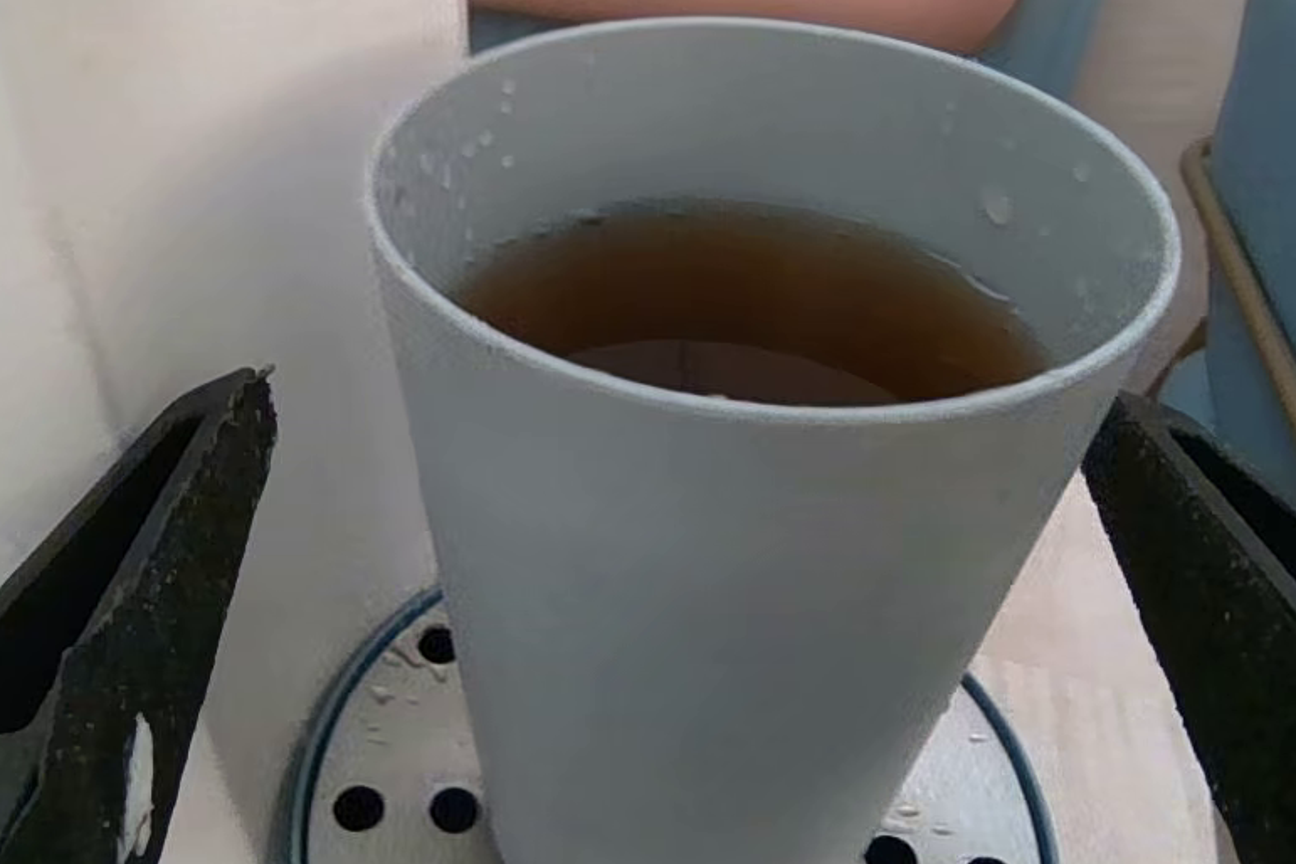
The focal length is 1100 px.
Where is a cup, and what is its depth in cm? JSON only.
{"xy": [725, 565], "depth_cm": 9.3}
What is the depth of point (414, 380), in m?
0.102
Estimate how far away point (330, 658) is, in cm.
18.7
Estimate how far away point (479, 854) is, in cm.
17.0
